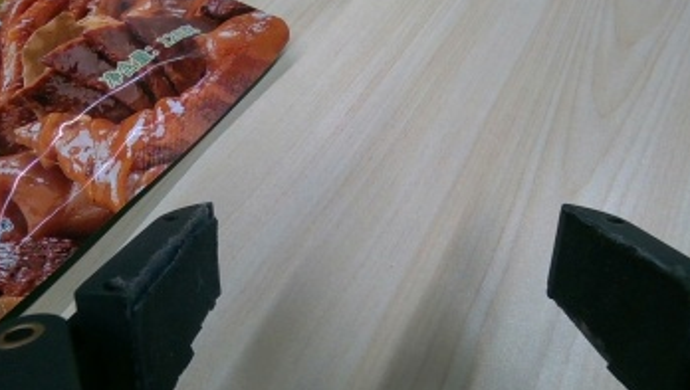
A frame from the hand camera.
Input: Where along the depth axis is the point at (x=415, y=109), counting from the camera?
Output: 16.3 centimeters
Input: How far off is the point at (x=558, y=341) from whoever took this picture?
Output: 12.5 centimeters
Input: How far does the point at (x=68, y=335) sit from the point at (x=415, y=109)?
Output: 13.2 centimeters
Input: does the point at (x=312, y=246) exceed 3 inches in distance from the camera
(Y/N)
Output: Y
